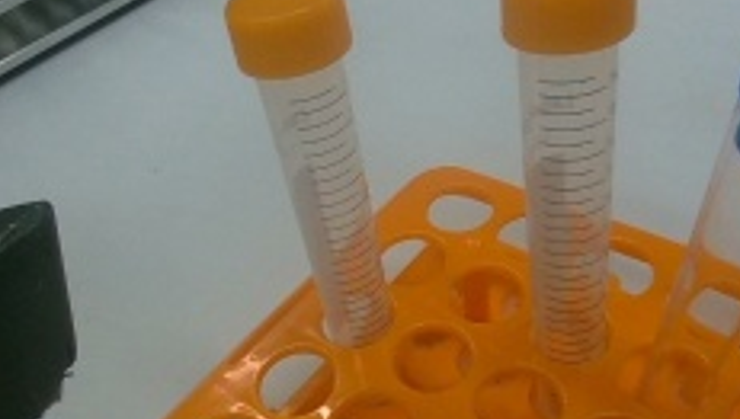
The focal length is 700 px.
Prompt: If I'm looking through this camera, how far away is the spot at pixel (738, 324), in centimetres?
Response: 12.5cm.

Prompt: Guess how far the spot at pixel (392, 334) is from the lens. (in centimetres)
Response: 16.6cm.

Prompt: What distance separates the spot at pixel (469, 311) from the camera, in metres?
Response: 0.178m.

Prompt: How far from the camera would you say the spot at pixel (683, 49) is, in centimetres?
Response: 31.8cm.

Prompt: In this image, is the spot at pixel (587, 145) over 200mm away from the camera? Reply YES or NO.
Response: NO.

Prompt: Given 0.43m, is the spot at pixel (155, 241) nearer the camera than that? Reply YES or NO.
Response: YES.

